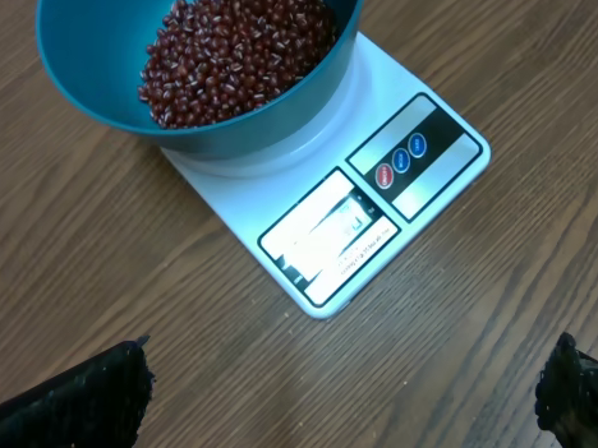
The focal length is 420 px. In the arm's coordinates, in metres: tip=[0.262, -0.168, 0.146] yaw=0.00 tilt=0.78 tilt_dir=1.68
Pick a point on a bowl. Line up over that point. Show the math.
Bowl: pixel (97, 22)
Going straight down, the gripper lands at: (377, 361)
Gap right in the picture ≈ -0.154 m
Gap up in the picture ≈ 0.180 m
Picture right, in the arm's axes = (cos(yaw), sin(yaw)) = (cos(0.00), sin(0.00)) = (1.000, 0.000)
Picture up, in the arm's axes = (-sin(yaw), cos(yaw)) = (0.000, 1.000)
Move = gap right × picture right + gap up × picture up = -0.154 × (1.000, 0.000) + 0.180 × (0.000, 1.000) = (-0.154, 0.180) m
Target = tip + move = (0.262, -0.168) + (-0.154, 0.180) = (0.108, 0.012) m
Distance to move = √((-0.154)² + 0.180²) = 0.237 m
Lined up to begin with (within 0.02 m)? 0.237 ≥ 0.02, so no
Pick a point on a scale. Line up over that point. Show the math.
Scale: pixel (330, 198)
Going straight down, the gripper lands at: (377, 361)
Gap right in the picture ≈ -0.027 m
Gap up in the picture ≈ 0.093 m
Picture right, in the arm's axes = (cos(yaw), sin(yaw)) = (cos(0.00), sin(0.00)) = (1.000, 0.000)
Picture up, in the arm's axes = (-sin(yaw), cos(yaw)) = (0.000, 1.000)
Move = gap right × picture right + gap up × picture up = -0.027 × (1.000, 0.000) + 0.093 × (0.000, 1.000) = (-0.027, 0.093) m
Target = tip + move = (0.262, -0.168) + (-0.027, 0.093) = (0.235, -0.075) m
Distance to move = √((-0.027)² + 0.093²) = 0.097 m
Lined up to begin with (within 0.02 m)? 0.097 ≥ 0.02, so no
